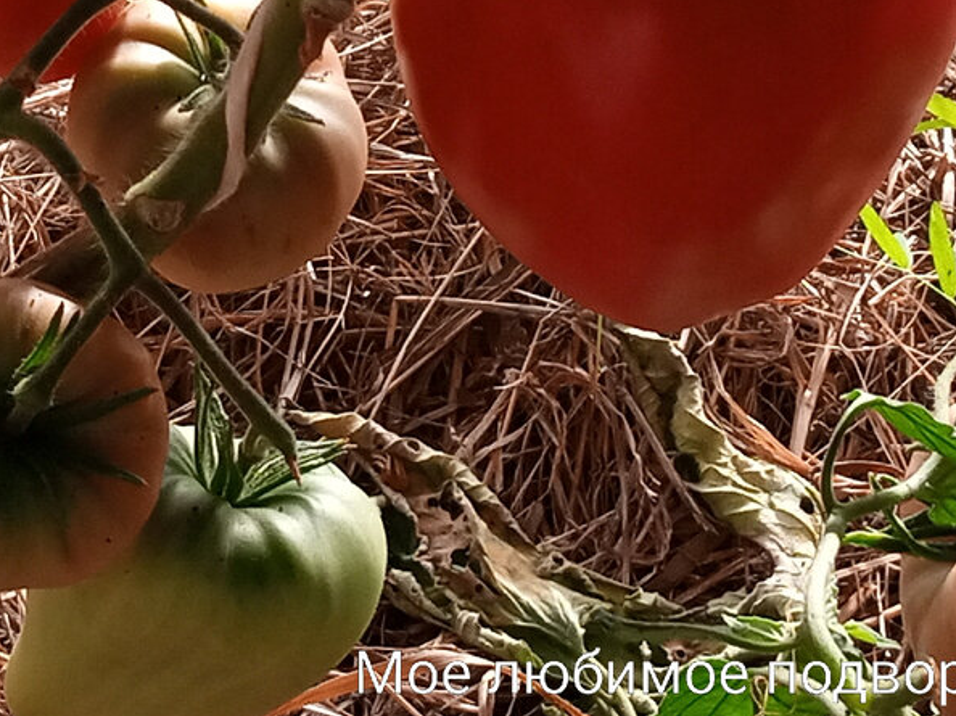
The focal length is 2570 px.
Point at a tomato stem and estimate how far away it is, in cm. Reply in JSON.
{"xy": [113, 293], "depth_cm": 43.9}
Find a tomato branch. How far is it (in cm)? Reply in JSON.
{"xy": [39, 65], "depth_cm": 46.8}
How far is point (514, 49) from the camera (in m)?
0.437
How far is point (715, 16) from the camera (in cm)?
42.3
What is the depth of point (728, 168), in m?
0.429
